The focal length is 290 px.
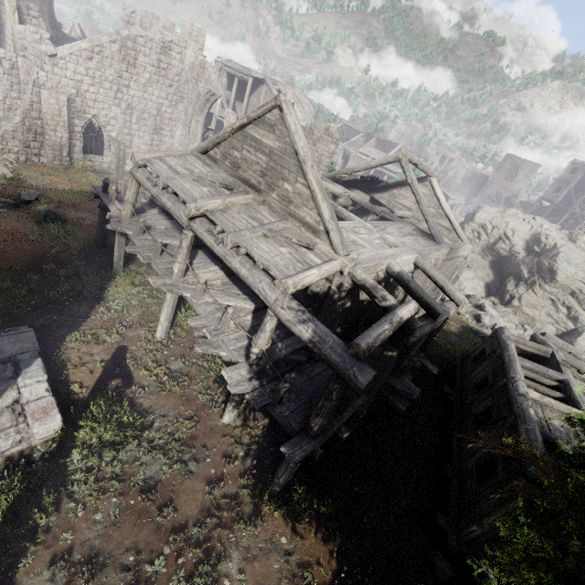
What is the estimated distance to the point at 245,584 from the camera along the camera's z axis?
6395mm

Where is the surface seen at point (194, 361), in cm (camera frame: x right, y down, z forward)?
(-366, 257, 1089)

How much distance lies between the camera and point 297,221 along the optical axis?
944 cm

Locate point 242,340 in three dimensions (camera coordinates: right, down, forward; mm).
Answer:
(-1512, 1456, 8875)

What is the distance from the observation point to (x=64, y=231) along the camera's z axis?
15.0 metres

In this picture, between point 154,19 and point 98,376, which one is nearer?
point 98,376

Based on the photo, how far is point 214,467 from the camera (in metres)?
8.16

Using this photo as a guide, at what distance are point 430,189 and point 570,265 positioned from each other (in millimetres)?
11723

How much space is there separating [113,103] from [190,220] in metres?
20.3

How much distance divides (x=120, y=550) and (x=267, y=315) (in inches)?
233

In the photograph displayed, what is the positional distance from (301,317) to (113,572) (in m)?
6.48

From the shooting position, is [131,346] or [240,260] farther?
[131,346]

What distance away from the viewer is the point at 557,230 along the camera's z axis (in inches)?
1039

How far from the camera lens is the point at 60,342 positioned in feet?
32.3

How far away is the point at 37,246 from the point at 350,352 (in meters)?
15.0

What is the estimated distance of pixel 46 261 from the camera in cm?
1273

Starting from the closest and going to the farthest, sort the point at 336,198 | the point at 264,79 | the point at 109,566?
the point at 109,566 < the point at 336,198 < the point at 264,79

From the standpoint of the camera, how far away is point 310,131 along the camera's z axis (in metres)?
20.3

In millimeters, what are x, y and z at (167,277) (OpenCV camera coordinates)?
(-4246, -513, 9953)

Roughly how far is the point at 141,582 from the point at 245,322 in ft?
20.6

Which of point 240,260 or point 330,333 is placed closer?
point 330,333

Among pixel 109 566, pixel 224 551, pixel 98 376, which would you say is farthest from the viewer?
pixel 98 376

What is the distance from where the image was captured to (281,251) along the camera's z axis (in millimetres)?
8344
